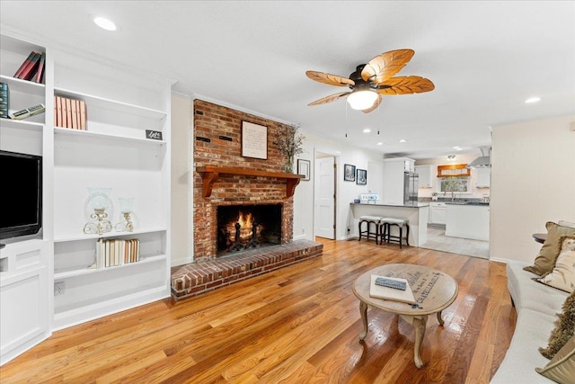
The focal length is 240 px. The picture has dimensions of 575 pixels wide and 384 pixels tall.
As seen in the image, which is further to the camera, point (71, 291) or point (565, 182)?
point (565, 182)

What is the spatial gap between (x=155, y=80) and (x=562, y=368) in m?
3.71

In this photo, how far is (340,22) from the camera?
1725 millimetres

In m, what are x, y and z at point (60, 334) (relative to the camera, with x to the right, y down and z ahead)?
(-1.96, 1.22, 2.05)

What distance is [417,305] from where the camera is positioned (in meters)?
1.70

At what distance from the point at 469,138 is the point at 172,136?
19.9 ft

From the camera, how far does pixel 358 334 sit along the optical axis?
2.06m

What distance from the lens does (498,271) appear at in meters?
3.72

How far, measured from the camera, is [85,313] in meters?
2.25

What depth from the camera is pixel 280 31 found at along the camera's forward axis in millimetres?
1850

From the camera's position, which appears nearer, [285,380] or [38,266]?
[285,380]

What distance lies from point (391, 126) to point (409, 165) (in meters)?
3.78

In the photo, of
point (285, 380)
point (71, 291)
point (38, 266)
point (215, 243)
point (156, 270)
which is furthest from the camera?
point (215, 243)

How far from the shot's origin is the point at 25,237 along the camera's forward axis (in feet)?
6.50

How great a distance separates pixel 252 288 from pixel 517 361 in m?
2.43

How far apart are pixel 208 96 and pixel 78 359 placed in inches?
116

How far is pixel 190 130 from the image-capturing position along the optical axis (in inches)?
127

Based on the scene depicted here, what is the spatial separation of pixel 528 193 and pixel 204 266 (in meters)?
5.30

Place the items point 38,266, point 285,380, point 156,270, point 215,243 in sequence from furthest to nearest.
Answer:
point 215,243
point 156,270
point 38,266
point 285,380

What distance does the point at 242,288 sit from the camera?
2980mm

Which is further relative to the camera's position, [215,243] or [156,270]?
[215,243]

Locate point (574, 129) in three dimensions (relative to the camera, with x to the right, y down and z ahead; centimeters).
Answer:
(438, -96, 362)

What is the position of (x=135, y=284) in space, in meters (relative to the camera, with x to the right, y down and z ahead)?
(-1.73, 1.05, 2.69)
